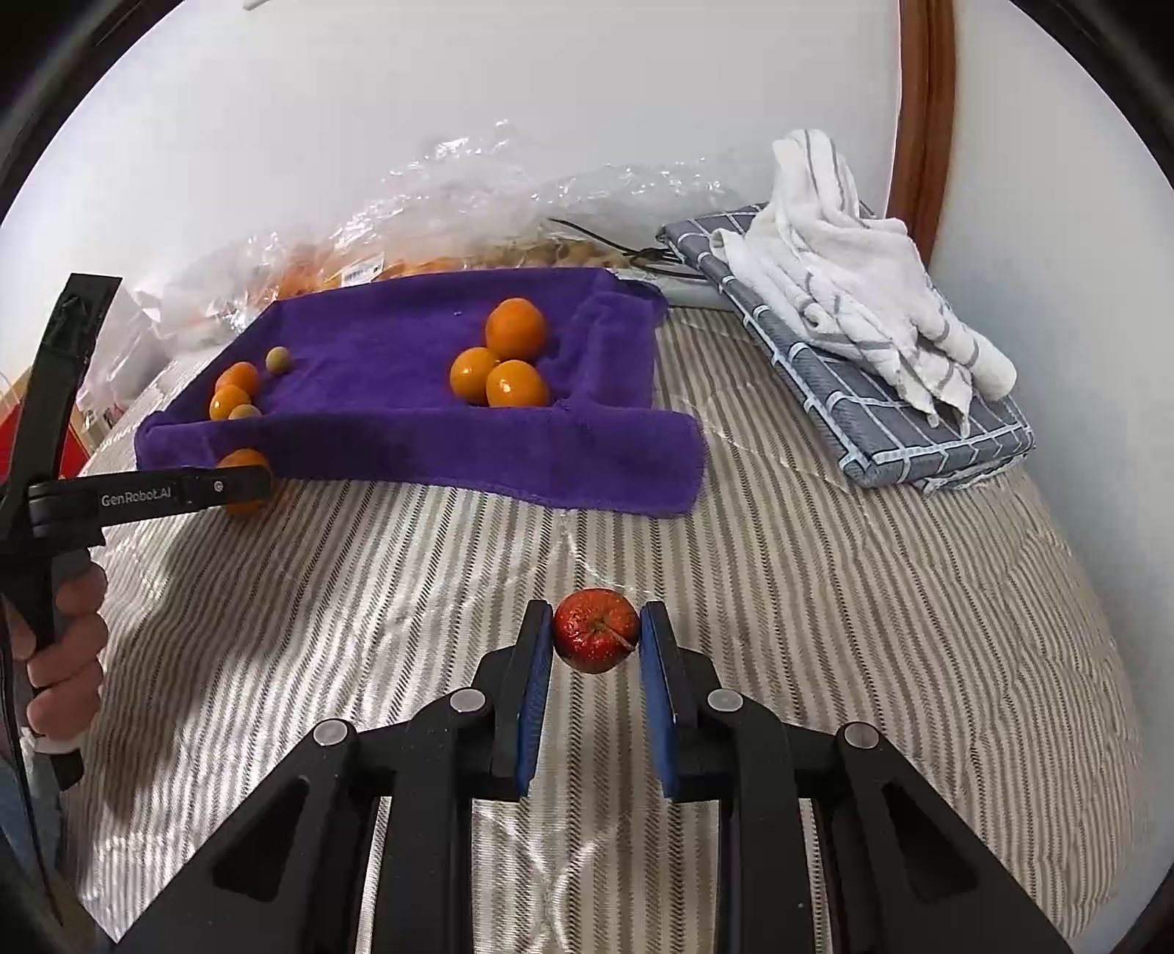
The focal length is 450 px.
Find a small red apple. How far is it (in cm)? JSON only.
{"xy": [596, 624], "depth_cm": 10.4}
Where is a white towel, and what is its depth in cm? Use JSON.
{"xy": [845, 279], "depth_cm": 22.9}
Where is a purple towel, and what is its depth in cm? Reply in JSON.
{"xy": [348, 428], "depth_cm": 19.8}
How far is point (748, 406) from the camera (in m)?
0.261
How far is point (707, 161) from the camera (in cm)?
35.2
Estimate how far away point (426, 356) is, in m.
0.295
